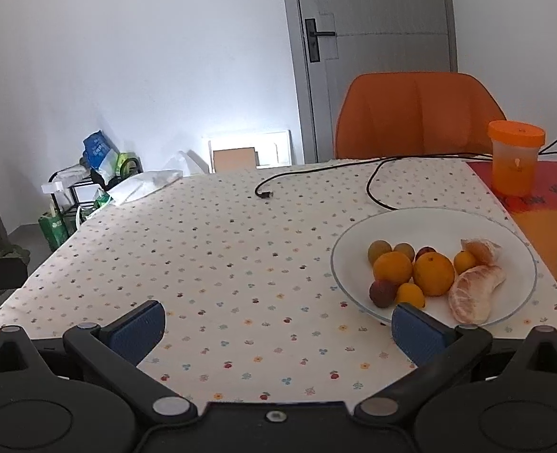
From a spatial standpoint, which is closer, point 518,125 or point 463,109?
point 518,125

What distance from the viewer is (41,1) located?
1.565m

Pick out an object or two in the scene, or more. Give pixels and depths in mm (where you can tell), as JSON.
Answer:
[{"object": "black cable", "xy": [366, 186]}, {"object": "orange chair", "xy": [419, 114], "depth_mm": 850}, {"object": "white plate", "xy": [514, 252], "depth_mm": 307}, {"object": "orange-lidded jar", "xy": [514, 164], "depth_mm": 458}]

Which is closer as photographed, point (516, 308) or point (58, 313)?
point (516, 308)

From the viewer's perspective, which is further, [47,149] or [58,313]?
[47,149]

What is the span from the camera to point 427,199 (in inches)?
19.93

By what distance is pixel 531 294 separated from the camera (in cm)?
24.1

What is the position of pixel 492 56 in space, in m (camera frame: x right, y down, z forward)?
(0.915, -0.718, 1.189)

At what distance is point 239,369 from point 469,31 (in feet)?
5.810

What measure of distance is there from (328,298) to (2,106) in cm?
278.9

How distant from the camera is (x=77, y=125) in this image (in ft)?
6.482

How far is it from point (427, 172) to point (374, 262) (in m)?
0.321

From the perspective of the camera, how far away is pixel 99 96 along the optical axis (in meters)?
1.879

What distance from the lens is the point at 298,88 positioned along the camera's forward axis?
5.810 feet

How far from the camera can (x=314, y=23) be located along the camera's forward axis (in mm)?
1595

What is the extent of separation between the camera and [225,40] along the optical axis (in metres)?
1.690

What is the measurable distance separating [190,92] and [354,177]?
152.1cm

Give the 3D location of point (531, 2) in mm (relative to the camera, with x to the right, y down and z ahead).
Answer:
(850, -741, 776)
